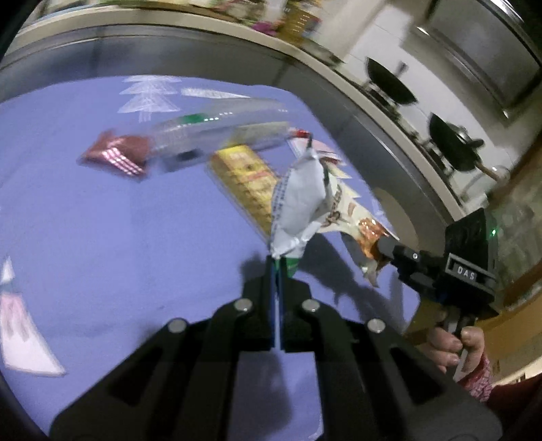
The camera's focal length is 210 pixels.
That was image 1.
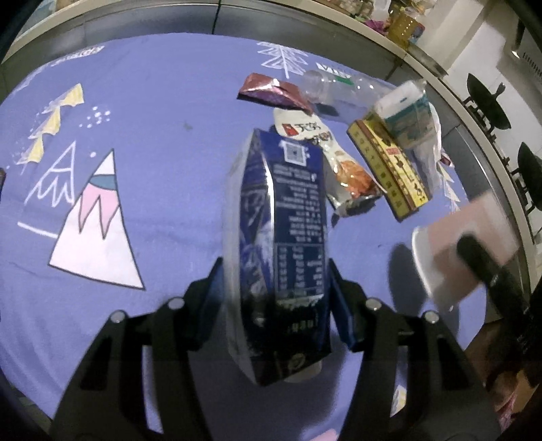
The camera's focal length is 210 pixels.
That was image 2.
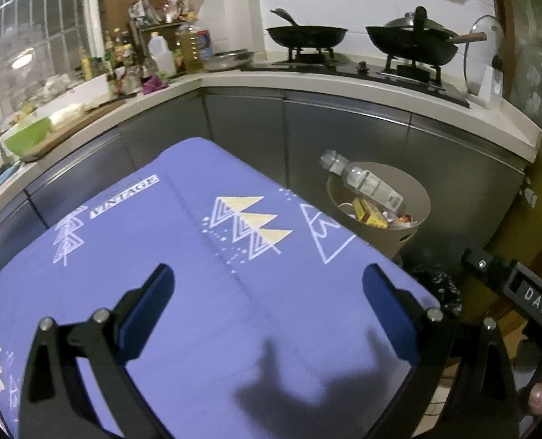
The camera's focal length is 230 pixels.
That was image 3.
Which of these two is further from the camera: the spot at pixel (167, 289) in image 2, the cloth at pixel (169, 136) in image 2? The cloth at pixel (169, 136) in image 2
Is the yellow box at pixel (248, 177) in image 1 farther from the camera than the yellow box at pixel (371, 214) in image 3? No
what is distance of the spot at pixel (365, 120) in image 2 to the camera About 21.5 cm
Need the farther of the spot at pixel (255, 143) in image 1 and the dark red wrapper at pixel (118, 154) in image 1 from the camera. The spot at pixel (255, 143) in image 1
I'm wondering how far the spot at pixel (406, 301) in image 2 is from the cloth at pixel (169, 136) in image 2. About 26.8 cm
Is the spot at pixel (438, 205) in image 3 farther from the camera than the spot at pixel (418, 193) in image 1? No
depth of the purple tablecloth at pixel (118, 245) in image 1 About 14.4 cm
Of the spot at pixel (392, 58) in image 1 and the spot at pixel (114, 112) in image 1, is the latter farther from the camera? No
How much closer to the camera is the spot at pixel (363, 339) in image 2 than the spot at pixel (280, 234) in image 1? 4.7 cm
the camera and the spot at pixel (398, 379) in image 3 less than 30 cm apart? Yes
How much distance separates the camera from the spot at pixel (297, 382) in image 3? About 18.4 cm
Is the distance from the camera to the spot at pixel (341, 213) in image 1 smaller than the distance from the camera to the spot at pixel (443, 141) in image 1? Yes
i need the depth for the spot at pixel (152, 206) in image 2 About 12.8 cm
